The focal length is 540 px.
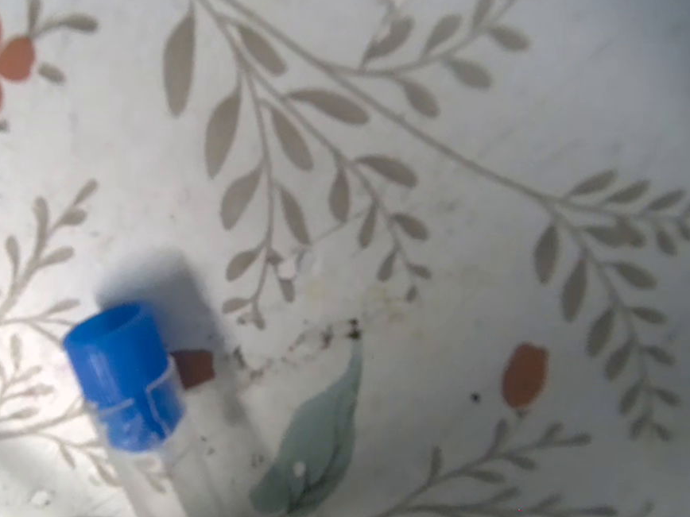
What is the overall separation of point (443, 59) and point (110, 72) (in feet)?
0.136

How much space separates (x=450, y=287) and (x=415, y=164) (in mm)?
17

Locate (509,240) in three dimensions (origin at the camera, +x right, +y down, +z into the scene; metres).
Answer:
(0.021, -0.002, 0.079)

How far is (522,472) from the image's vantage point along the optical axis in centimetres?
9.0

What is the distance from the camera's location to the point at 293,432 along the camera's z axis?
8.3 cm

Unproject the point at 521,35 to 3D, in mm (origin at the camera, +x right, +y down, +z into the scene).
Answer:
(20, -25, 71)

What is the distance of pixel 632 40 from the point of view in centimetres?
7.4

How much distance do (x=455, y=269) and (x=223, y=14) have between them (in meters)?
0.044

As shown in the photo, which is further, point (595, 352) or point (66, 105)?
point (595, 352)

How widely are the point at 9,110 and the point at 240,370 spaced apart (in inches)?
1.83

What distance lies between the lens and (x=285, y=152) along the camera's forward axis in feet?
0.232

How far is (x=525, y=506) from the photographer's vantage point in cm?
9.2

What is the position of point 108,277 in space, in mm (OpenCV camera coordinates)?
(-34, 3, 72)

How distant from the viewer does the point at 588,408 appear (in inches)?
3.45

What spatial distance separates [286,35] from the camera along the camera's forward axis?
0.220 ft

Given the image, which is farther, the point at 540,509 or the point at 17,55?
the point at 540,509

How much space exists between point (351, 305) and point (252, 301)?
0.014 meters

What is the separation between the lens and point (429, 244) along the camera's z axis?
0.077 meters

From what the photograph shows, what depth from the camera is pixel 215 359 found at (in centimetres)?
7.7

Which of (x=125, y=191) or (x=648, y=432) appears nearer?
(x=125, y=191)

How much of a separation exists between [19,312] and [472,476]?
74 mm
